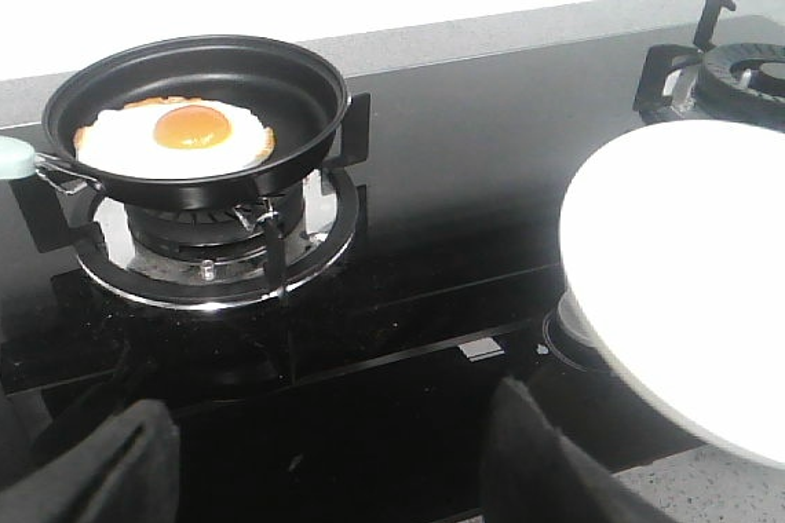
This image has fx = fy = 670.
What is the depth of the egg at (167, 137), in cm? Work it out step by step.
Physical size ~ 10.8 cm
Edges: (75, 137), (273, 137)
Size in pixels = 273 - 75 = 198 px
Distance from the camera = focal length * physical size / size in pixels = 670 * 10.8 / 198 = 36.5 cm
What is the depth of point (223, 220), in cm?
38.0
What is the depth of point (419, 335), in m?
0.36
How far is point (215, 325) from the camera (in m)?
0.36
